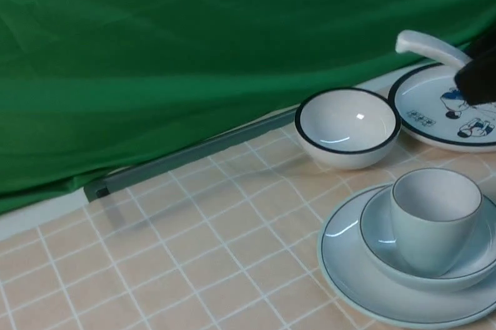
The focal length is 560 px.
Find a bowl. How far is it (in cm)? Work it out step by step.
Location: (347, 123)
Opposite edges: (297, 132), (400, 125)
Apparent size = √((400 − 297)² + (132 − 125)²) = 103 px
Real size ≈ 10.8 cm
Depth = focal length × real size / apparent size = 560 × 10.8 / 103 = 58.7 cm
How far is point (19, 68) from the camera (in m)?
0.535
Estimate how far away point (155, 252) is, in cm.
54.0
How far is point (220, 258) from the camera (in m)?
0.531
